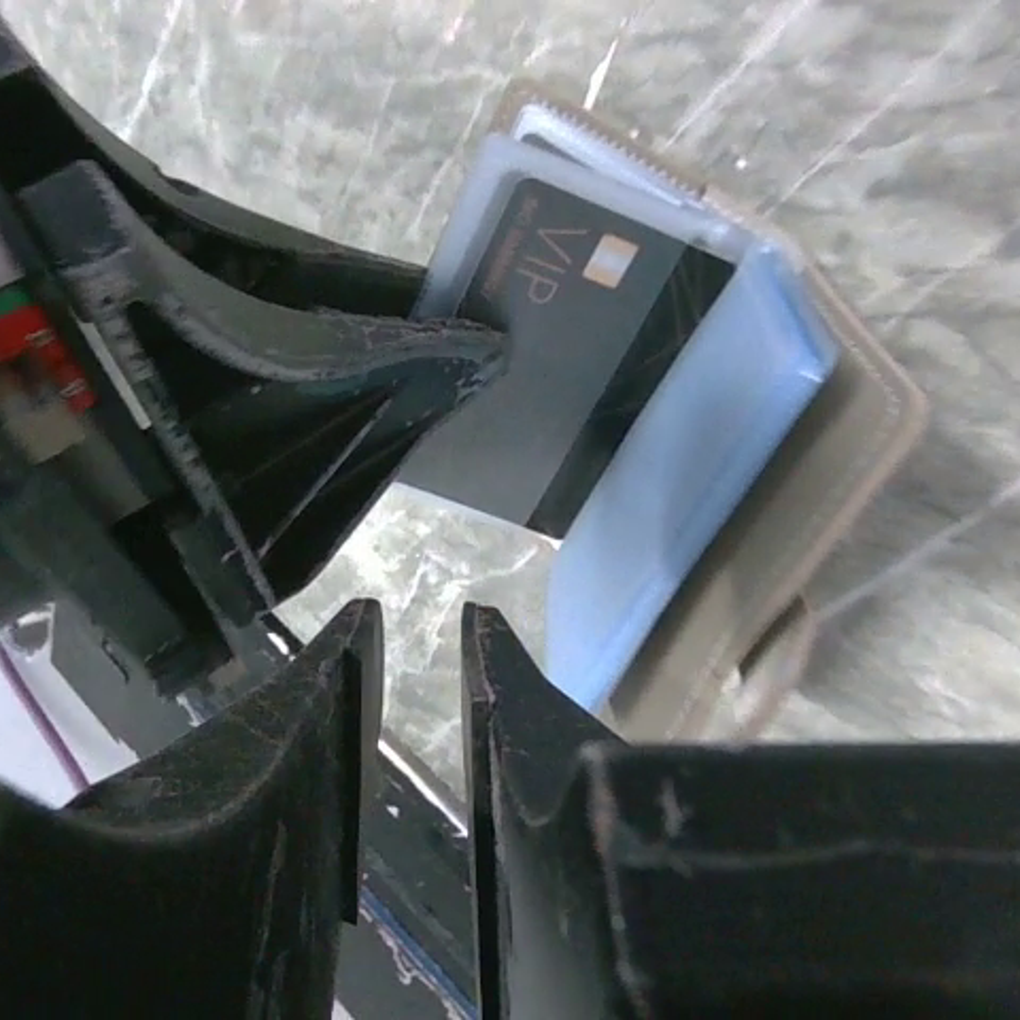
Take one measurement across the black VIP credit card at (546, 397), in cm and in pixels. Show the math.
True size: about 8.1 cm
Edge pixels: (494, 514), (627, 217)
Size in the image = sqrt((627 - 494)^2 + (514 - 217)^2) = 325 px
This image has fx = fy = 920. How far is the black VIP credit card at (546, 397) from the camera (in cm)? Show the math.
Distance = focal length * true size / size in the image = 920 * 8.1 / 325 = 22.9 cm
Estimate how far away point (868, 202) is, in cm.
18.9
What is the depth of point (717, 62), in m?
0.203
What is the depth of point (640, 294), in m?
0.208
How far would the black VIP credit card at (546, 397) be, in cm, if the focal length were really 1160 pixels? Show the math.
Distance = focal length * true size / size in the image = 1160 * 8.1 / 325 = 28.9 cm
